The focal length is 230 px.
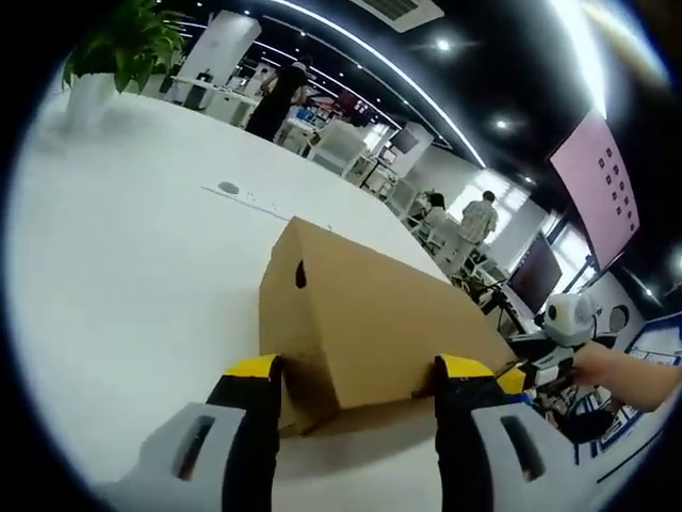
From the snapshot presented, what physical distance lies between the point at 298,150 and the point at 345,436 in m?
2.880

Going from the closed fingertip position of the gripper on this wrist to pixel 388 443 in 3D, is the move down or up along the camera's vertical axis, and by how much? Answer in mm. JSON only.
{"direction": "down", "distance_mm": 120}

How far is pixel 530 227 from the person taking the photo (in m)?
3.658

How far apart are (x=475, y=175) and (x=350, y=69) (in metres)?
4.157

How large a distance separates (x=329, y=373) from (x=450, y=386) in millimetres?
49

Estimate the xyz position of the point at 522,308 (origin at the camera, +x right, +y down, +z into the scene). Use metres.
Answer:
(0.626, 0.183, 0.650)

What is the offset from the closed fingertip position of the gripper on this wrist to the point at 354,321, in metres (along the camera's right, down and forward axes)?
(0.003, -0.021, -0.021)

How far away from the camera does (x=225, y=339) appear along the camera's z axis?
15.1cm

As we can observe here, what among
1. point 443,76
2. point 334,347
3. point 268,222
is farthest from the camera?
point 443,76

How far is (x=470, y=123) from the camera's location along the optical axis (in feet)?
11.249

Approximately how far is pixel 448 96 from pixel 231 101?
11.751 ft

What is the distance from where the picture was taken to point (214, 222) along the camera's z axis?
24.6 centimetres

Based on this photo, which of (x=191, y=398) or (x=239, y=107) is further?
(x=239, y=107)

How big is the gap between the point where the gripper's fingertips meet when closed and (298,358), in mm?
37

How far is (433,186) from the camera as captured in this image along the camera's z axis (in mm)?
5675

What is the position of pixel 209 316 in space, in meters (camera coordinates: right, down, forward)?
(-0.122, 0.048, 0.156)

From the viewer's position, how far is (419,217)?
10.024ft

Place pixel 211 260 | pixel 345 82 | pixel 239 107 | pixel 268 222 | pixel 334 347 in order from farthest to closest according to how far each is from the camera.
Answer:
pixel 345 82 > pixel 239 107 > pixel 268 222 > pixel 211 260 > pixel 334 347

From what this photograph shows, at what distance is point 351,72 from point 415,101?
182.9 centimetres

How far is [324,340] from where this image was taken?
0.086m

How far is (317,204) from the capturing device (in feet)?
1.695

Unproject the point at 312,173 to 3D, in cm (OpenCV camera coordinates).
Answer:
(-14.6, -30.1, 73.7)

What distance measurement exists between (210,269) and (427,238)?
355.2 centimetres

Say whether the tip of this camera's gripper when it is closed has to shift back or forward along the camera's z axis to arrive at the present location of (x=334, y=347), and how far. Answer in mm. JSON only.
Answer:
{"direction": "back", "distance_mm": 38}

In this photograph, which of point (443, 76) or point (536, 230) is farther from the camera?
point (536, 230)

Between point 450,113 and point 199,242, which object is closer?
point 199,242

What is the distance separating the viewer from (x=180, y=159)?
0.295m
